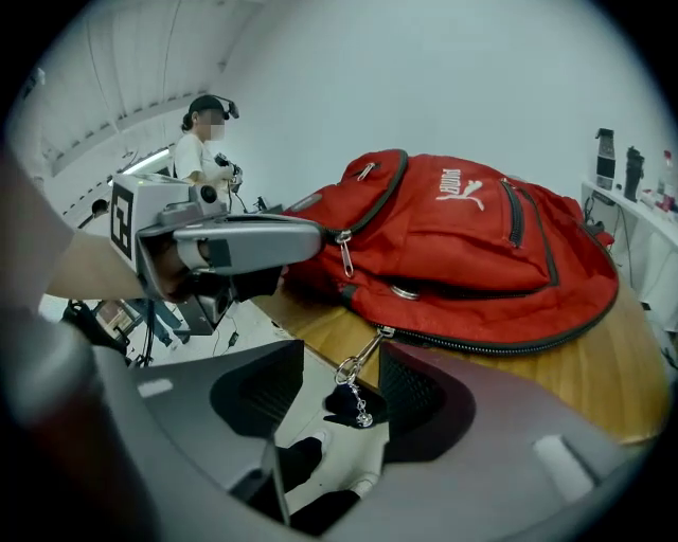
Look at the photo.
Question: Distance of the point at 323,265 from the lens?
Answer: Around 16.8 cm.

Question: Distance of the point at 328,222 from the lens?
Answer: Around 17.1 cm.

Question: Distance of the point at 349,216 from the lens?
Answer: Around 16.7 cm.

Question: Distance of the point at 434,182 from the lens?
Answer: Around 15.9 cm.

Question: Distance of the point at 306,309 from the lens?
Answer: Around 17.9 cm.

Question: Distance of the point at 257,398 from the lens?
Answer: Around 5.4 cm.

